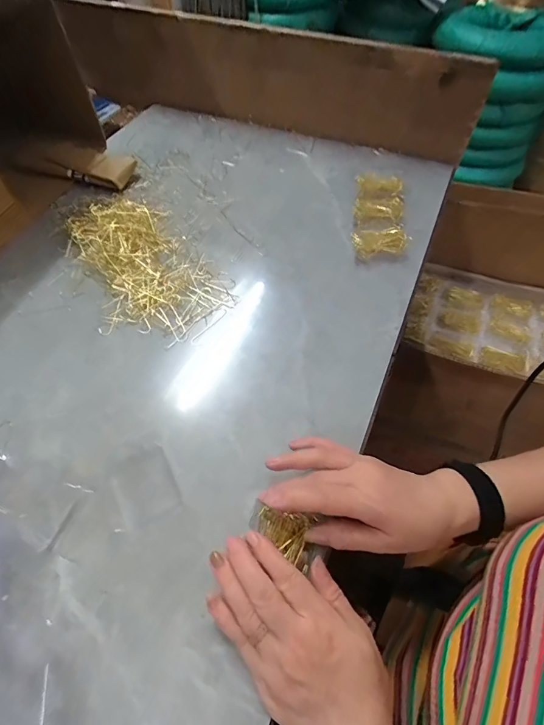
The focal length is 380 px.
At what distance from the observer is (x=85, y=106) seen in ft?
2.037

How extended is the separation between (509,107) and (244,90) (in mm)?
1290

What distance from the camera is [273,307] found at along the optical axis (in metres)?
0.477

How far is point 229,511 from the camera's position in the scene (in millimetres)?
333

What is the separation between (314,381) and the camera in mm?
417

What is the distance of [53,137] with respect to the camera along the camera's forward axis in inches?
25.55

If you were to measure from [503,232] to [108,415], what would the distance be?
2.396ft

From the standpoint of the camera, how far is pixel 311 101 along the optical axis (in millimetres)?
760

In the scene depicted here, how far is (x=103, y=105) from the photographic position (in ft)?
2.530

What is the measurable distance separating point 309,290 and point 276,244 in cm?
10.1

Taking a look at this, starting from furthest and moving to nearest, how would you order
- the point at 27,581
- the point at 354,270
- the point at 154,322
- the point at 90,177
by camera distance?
the point at 90,177 > the point at 354,270 > the point at 154,322 > the point at 27,581

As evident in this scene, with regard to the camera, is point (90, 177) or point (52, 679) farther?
point (90, 177)

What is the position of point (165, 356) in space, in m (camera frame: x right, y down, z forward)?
(-0.123, -0.007, 0.434)

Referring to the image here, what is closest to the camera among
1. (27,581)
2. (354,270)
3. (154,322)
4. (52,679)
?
(52,679)

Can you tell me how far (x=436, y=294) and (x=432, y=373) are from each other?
0.831ft

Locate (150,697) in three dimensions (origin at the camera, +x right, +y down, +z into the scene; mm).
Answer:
(-87, 241, 272)

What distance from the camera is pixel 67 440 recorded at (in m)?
0.382

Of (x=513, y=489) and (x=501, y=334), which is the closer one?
(x=513, y=489)

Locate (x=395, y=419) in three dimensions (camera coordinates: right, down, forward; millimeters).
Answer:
(242, 112, 744)

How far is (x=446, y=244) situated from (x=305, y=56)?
1.391 ft

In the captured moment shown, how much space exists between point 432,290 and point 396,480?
0.564 meters

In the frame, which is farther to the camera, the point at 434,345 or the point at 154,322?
the point at 434,345

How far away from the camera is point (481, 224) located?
0.703 m
